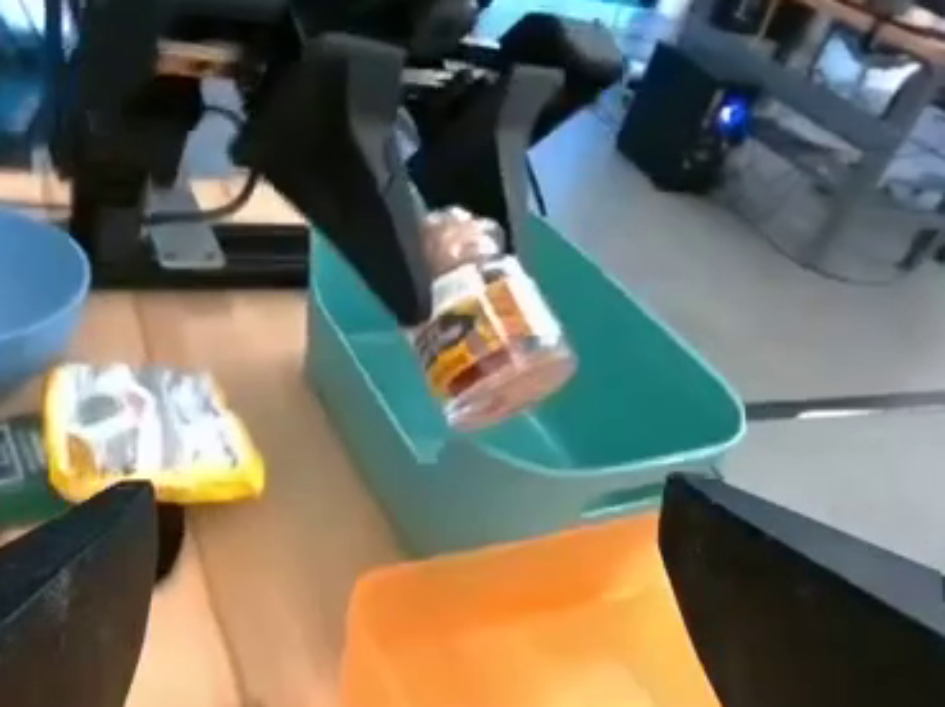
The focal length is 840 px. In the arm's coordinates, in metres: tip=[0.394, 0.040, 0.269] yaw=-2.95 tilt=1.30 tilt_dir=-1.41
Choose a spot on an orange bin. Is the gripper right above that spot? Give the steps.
Orange bin: pixel (528, 695)
Going straight down, the gripper lands: below the image
Gap right in the image: about 0.121 m
Gap up in the image: about 0.176 m
Image right, in the arm's axes = (cos(yaw), sin(yaw)) = (cos(-2.95), sin(-2.95)) = (-0.982, -0.190)
Image up, in the arm's axes = (-sin(yaw), cos(yaw)) = (0.190, -0.982)
Move = gap right * image right + gap up * image up = 0.121 * (-0.982, -0.190) + 0.176 * (0.190, -0.982) = (-0.085, -0.196) m
Target = tip + move = (0.394, 0.040) + (-0.085, -0.196) = (0.309, -0.156) m
Distance to move = sqrt((-0.085)^2 + (-0.196)^2) = 0.214 m
Lined up (within 0.02 m)? 0.214 >= 0.02, so no
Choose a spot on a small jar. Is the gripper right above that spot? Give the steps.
Small jar: pixel (490, 339)
Going straight down, the gripper lands: below the image
Gap right in the image: about 0.035 m
Gap up in the image: about 0.121 m
Image right, in the arm's axes = (cos(yaw), sin(yaw)) = (cos(-2.95), sin(-2.95)) = (-0.982, -0.190)
Image up, in the arm's axes = (-sin(yaw), cos(yaw)) = (0.190, -0.982)
Move = gap right * image right + gap up * image up = 0.035 * (-0.982, -0.190) + 0.121 * (0.190, -0.982) = (-0.011, -0.125) m
Target = tip + move = (0.394, 0.040) + (-0.011, -0.125) = (0.383, -0.085) m
Distance to move = sqrt((-0.011)^2 + (-0.125)^2) = 0.125 m
Lined up (within 0.02 m)? 0.125 >= 0.02, so no
